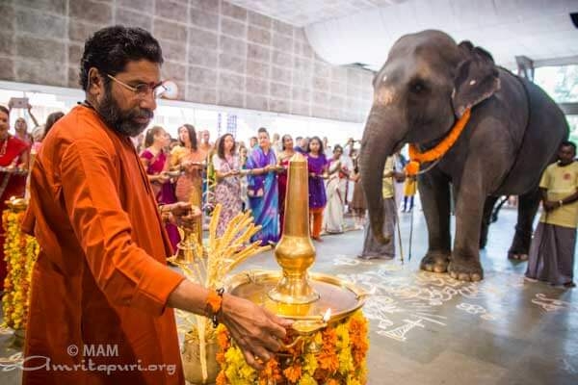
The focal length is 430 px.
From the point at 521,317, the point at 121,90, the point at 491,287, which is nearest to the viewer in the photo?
the point at 121,90

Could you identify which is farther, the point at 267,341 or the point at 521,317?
the point at 521,317

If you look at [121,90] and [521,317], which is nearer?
[121,90]

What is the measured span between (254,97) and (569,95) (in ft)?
31.3

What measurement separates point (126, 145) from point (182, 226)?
0.54 meters

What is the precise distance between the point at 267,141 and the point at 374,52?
23.7ft

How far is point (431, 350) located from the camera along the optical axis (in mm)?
2959

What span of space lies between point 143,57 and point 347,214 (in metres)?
9.09

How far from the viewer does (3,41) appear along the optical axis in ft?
26.6

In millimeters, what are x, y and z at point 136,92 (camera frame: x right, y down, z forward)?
(-463, -303, 1291)

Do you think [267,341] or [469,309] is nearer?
[267,341]

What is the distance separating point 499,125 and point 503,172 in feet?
1.69

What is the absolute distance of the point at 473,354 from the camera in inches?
115

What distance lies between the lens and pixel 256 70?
40.1 ft

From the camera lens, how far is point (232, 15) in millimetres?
11445

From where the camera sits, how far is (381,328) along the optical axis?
331cm

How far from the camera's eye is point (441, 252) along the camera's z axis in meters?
5.06

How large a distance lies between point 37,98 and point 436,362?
29.0 ft

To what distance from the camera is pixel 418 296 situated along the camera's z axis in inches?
162

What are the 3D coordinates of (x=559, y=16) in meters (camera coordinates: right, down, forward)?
(5.59, -3.64, 8.80)

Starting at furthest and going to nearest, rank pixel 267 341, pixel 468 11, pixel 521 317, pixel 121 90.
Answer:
1. pixel 468 11
2. pixel 521 317
3. pixel 121 90
4. pixel 267 341

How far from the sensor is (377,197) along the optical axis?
4.02 m

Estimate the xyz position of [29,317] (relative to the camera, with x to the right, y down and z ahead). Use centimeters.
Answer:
(-79, 38, 130)
